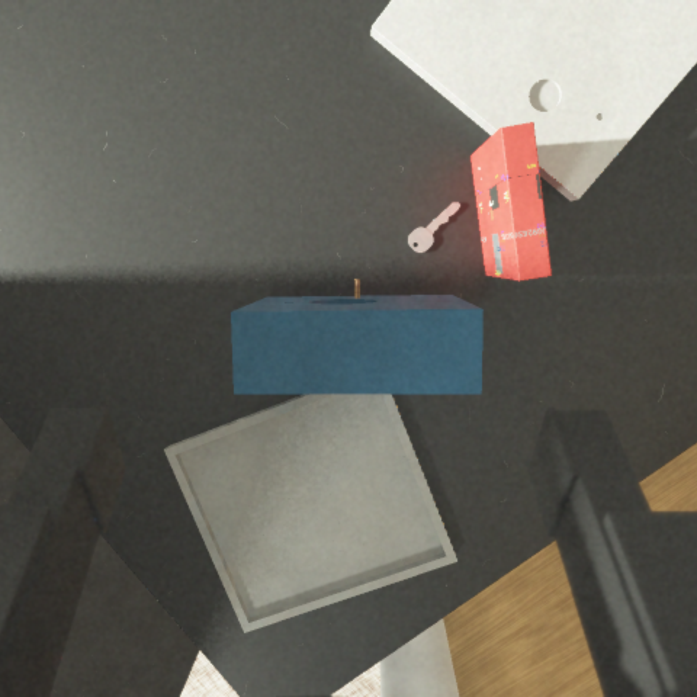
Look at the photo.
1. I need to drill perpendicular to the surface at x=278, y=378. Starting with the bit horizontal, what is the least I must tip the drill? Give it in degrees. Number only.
90
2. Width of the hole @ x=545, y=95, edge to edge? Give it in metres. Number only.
0.023
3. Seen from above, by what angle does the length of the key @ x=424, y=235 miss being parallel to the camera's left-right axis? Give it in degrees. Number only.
43
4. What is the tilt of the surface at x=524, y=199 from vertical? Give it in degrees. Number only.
90
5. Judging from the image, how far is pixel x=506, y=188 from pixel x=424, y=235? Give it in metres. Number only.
0.117
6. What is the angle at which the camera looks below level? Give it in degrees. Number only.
82
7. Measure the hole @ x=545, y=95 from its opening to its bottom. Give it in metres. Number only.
0.004
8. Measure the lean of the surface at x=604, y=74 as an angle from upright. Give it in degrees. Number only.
90
